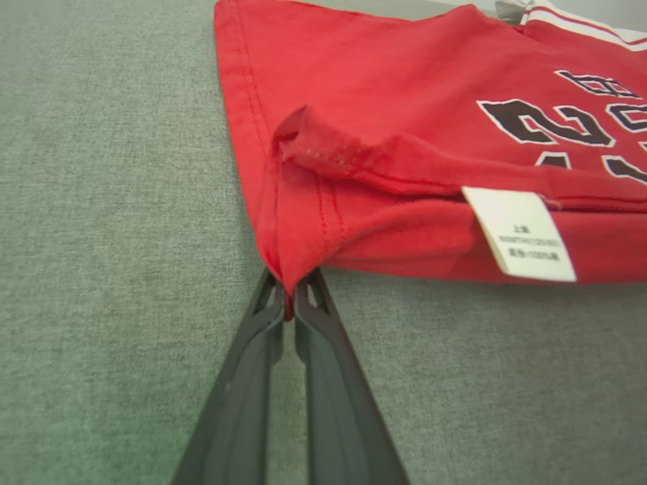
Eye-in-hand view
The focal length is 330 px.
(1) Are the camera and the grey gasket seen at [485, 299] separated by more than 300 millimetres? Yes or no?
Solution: I don't see the grey gasket anywhere in the frame.
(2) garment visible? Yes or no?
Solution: Yes
